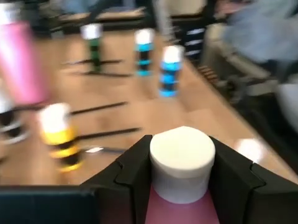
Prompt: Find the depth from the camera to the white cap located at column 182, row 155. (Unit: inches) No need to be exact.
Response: Approx. 3 inches.

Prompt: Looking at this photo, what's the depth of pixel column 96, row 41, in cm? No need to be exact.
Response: Approx. 43 centimeters.

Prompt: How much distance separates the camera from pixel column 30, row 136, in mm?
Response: Approx. 333 millimeters.

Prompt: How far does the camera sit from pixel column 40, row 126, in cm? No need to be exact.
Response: Approx. 35 centimeters.

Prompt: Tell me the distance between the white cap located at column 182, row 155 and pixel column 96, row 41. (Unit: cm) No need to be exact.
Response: Approx. 41 centimeters.

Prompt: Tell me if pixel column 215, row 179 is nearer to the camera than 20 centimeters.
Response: Yep.

